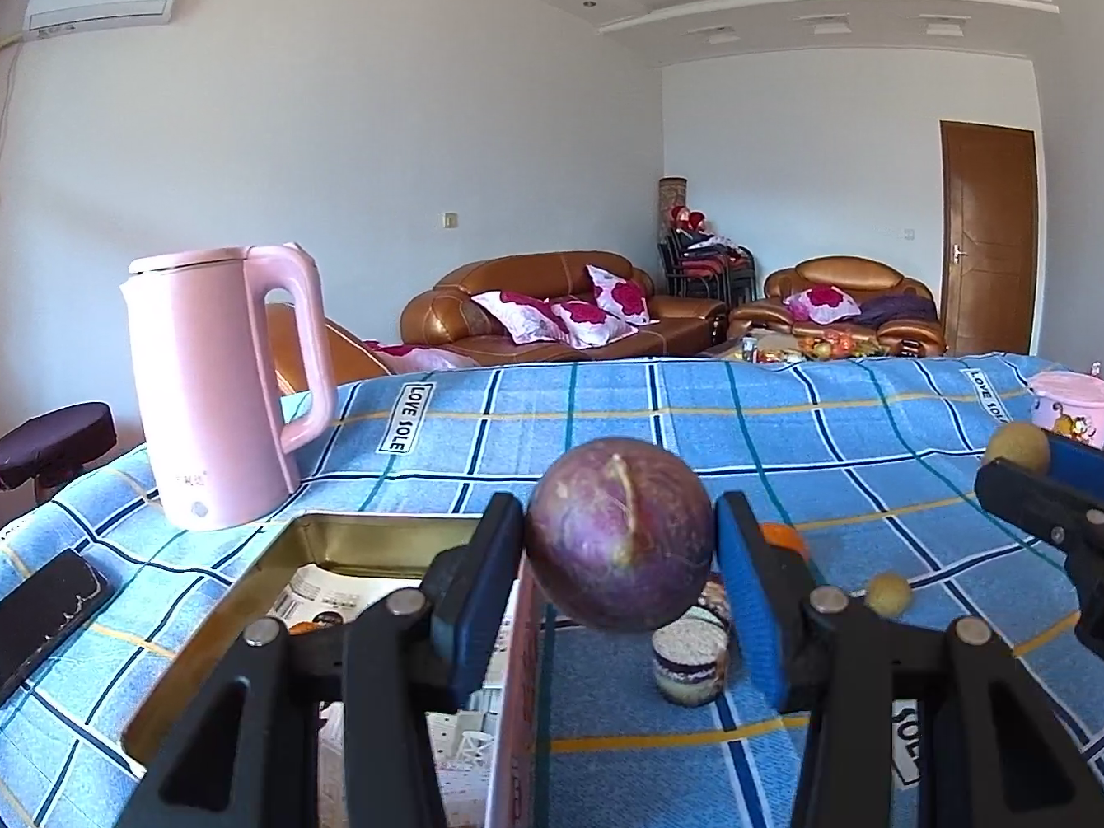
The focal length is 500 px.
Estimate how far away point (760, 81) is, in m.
3.884
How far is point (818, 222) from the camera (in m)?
3.930
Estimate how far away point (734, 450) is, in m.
0.412
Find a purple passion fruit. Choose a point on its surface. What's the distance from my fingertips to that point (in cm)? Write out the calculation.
Where the fingertips would meet: pixel (616, 507), depth: about 13.1 cm
Purple passion fruit: pixel (620, 544), depth: about 9.8 cm
Ahead = object depth - fingertip depth = 9.8 - 13.1 = -3.3 cm
Right of the fingertips: about 0.1 cm
Down from the fingertips: about -0.1 cm
Total distance = sqrt(ahead^2 + right^2 + down^2) = sqrt((-3.3)^2 + 0.1^2 + (-0.1)^2) = 3.3 cm
